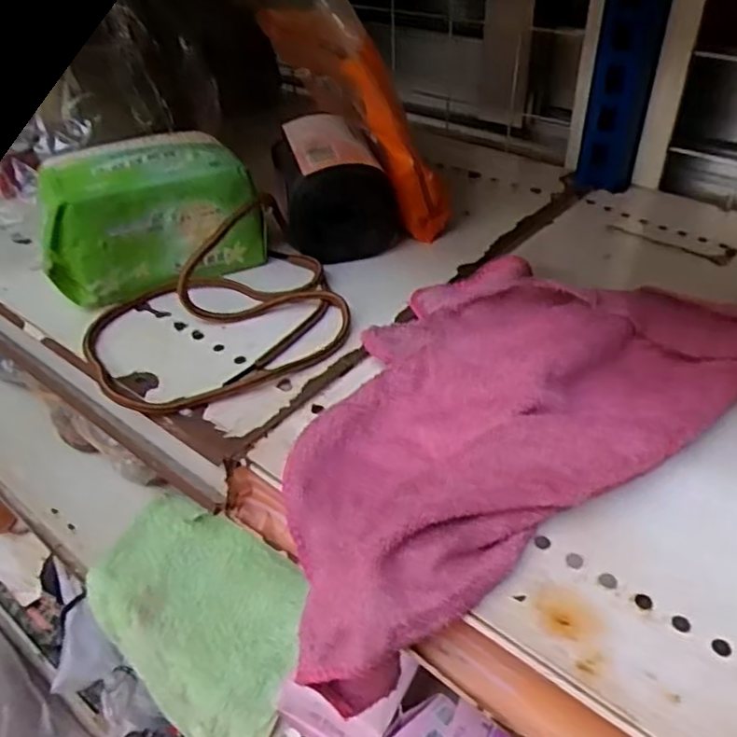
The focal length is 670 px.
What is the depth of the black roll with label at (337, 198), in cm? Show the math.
Edge pixels: (320, 113), (352, 261)
Physical size ≈ 9.2 cm
Size in the image = √((352 − 320)² + (261 − 113)²) = 151 px
Depth = focal length × physical size ÷ size in the image = 670 × 9.2 ÷ 151 = 40.8 cm
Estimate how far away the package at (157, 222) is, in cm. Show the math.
Edge pixels: (40, 244), (256, 190)
Physical size ≈ 12.7 cm
Size in the image = √((256 − 40)² + (244 − 190)²) = 223 px
Depth = focal length × physical size ÷ size in the image = 670 × 12.7 ÷ 223 = 38.2 cm
